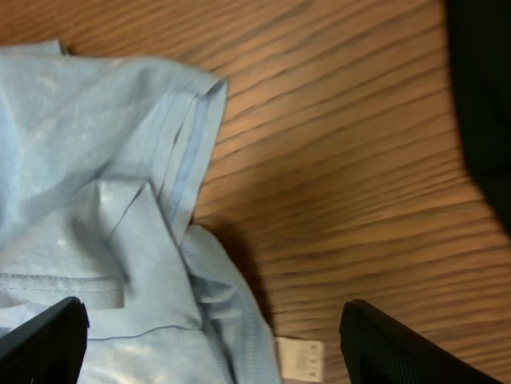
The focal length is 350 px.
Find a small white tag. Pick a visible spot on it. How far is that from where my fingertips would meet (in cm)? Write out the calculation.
Where the fingertips would meet: at (212, 317), depth ≈ 9.5 cm
Small white tag: at (301, 357), depth ≈ 20.3 cm
Forward = object depth − fingertip depth = 20.3 − 9.5 = 10.8 cm
Right of the fingertips ≈ 5.3 cm
Down from the fingertips ≈ 6.4 cm
Total distance = √(forward² + right² + down²) = √(10.8² + 5.3² + 6.4²) = 13.6 cm
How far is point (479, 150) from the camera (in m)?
0.17
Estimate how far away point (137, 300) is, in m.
0.19
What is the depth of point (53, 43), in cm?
19.6
